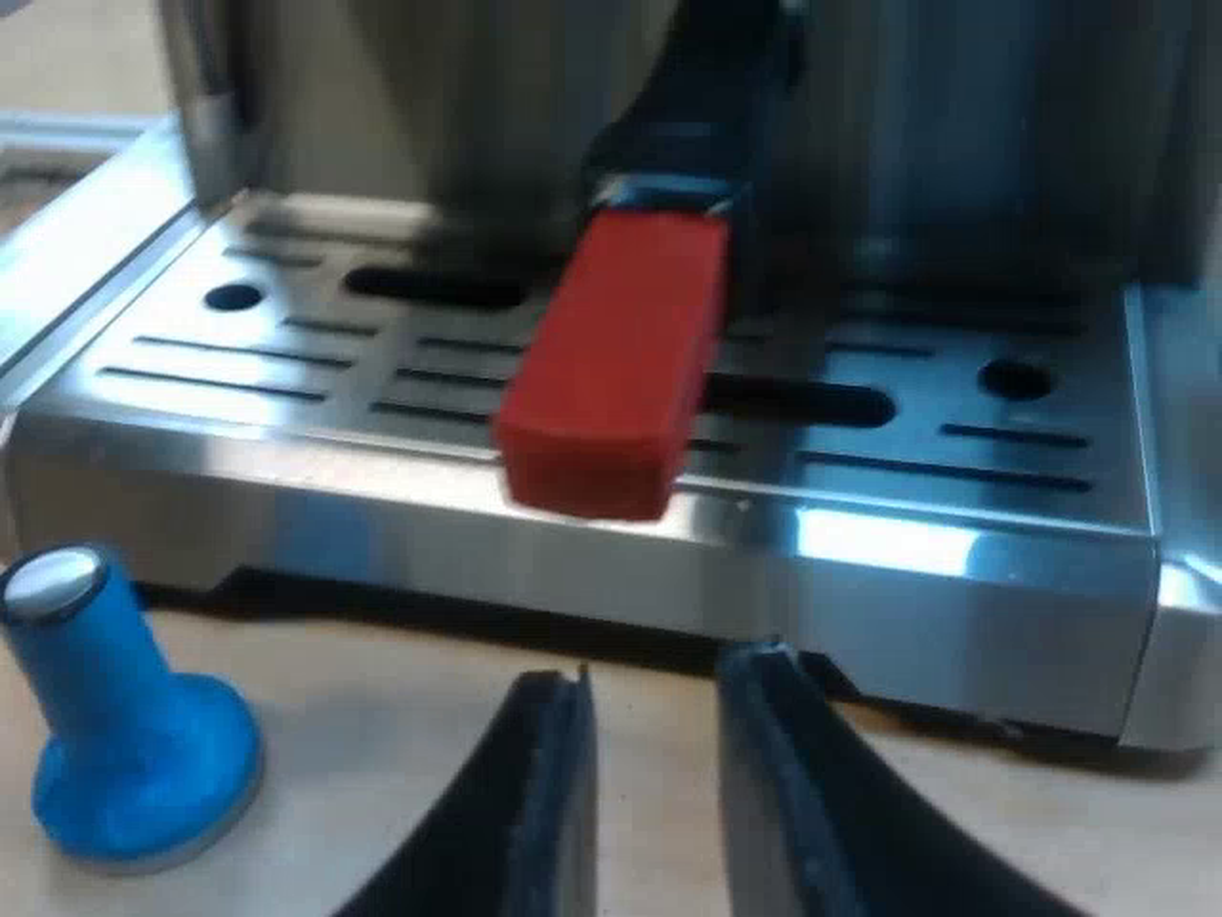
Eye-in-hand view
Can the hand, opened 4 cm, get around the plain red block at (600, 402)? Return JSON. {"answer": true}
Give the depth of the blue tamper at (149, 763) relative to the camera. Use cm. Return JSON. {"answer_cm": 26.1}
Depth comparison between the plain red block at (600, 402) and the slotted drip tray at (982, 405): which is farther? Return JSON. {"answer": "slotted drip tray"}
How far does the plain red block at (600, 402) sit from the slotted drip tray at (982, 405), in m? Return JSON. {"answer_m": 0.174}
